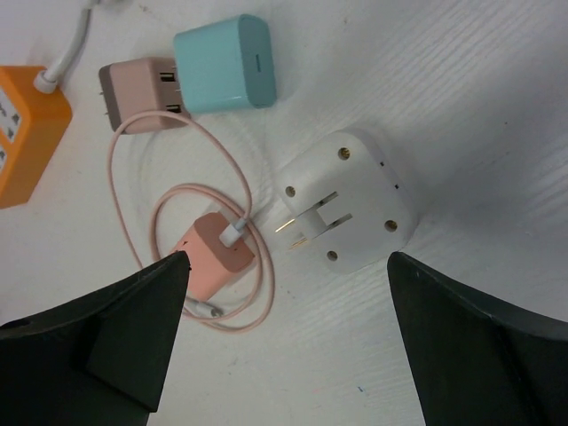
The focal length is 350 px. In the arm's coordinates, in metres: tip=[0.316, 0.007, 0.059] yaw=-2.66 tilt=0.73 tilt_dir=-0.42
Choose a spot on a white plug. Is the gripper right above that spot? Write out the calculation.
White plug: at (345, 213)
Going straight down, the gripper lands at: (323, 233)
Offset right in the image: about 0.011 m
Offset up in the image: about 0.012 m
Image right, in the arm's axes = (cos(yaw), sin(yaw)) = (cos(-2.66), sin(-2.66)) = (-0.886, -0.463)
Image up, in the arm's axes = (-sin(yaw), cos(yaw)) = (0.463, -0.886)
Move = offset right * image right + offset up * image up = 0.011 * (-0.886, -0.463) + 0.012 * (0.463, -0.886) = (-0.004, -0.016) m
Target = tip + move = (0.316, 0.007) + (-0.004, -0.016) = (0.312, -0.009) m
Length of the move = sqrt((-0.004)^2 + (-0.016)^2) = 0.016 m
Lined up (within 0.02 m)? 0.016 < 0.02, so yes
